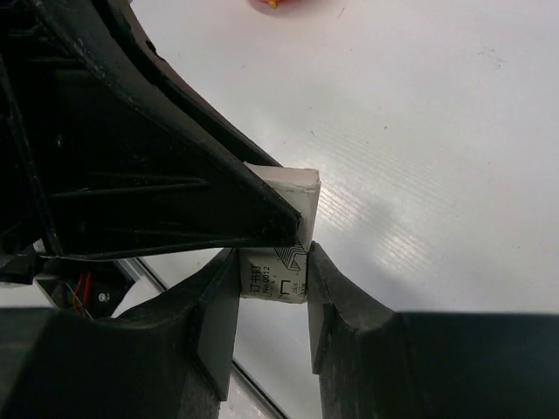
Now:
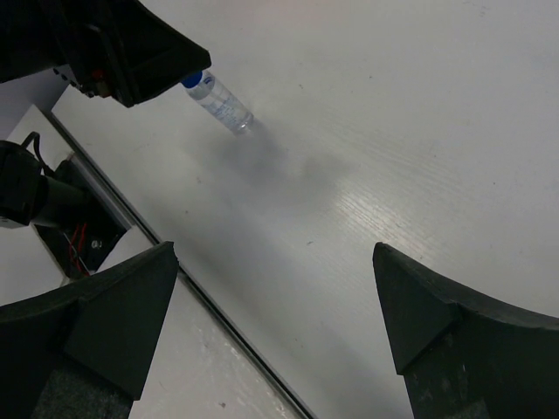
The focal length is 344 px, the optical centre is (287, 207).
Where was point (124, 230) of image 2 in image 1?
[132, 281]
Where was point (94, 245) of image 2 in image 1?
[102, 298]
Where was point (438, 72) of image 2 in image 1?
[456, 127]
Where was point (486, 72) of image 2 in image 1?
[504, 130]
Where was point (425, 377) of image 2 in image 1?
on the gripper
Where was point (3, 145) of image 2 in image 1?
moved
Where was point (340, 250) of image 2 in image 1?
hidden
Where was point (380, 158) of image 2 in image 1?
[401, 215]
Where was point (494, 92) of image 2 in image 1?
[514, 151]
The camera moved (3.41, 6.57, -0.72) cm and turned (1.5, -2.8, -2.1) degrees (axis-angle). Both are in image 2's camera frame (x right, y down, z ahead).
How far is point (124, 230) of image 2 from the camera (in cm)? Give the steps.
Same point in image 1: (132, 281)
Lens distortion: small
With the camera's turn undone = (132, 281) rotated by (-1.5, 2.8, 2.1) degrees = (148, 283)
Parallax in y = 283 - 230 = 53 px
Pixels from centre = 283 - 207 = 76 px
Depth = (focal length * move down - pixels from centre * move ahead) / parallax = (344 * 6.57 - 76 * (-0.72)) / 53 = (2260.08 - (-54.72)) / 53 = 2314.8 / 53 = 43.7 cm
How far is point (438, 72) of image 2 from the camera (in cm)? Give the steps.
Same point in image 1: (456, 127)
Lens distortion: small
With the camera's turn undone = (456, 127) rotated by (-1.5, 2.8, 2.1) degrees = (479, 141)
Parallax in y = 141 - 72 = 69 px
Pixels from centre = 141 - 207 = -66 px
Depth = (focal length * move down - pixels from centre * move ahead) / parallax = (344 * 6.57 - (-66) * (-0.72)) / 69 = (2260.08 - 47.52) / 69 = 2212.56 / 69 = 32.1 cm
